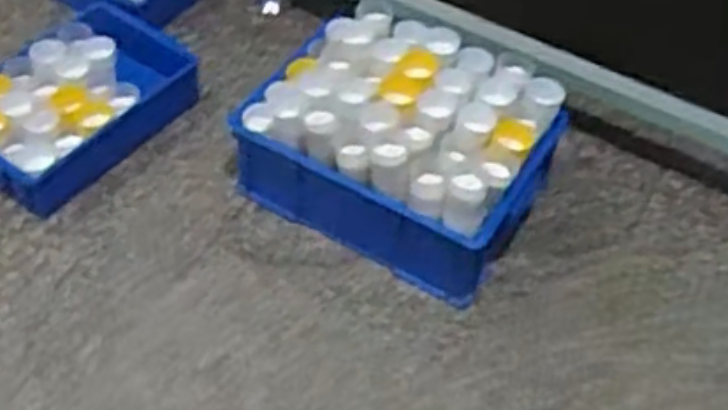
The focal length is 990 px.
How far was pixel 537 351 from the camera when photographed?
1502mm

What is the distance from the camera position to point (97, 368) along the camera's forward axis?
1.428m

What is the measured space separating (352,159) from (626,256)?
1.603 feet

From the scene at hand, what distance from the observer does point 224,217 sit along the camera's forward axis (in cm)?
160.8

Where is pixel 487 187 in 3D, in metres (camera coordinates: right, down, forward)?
(0.175, -0.025, 1.404)

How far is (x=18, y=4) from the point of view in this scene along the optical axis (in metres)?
1.856

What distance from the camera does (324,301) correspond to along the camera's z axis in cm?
151.7

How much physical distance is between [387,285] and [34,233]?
0.569m

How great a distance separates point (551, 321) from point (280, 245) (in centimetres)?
43.5

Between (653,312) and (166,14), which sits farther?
(166,14)

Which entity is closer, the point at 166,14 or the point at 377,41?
the point at 377,41

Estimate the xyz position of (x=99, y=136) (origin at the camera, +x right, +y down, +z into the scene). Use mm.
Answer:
(-453, -117, 1676)

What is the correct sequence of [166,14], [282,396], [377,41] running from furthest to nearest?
[166,14] → [377,41] → [282,396]

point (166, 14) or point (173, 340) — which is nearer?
point (173, 340)

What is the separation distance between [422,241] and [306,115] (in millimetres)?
257

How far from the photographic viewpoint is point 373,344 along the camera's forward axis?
1.479 meters

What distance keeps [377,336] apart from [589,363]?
316mm

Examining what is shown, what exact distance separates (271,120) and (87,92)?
0.354 m

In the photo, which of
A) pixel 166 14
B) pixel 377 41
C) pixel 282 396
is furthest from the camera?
pixel 166 14

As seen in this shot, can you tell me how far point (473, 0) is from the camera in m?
1.731

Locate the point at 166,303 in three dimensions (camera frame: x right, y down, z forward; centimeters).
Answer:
(-29.8, 14.8, 149.3)

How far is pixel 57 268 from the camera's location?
154.4 cm

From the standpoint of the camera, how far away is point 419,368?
146.2 centimetres
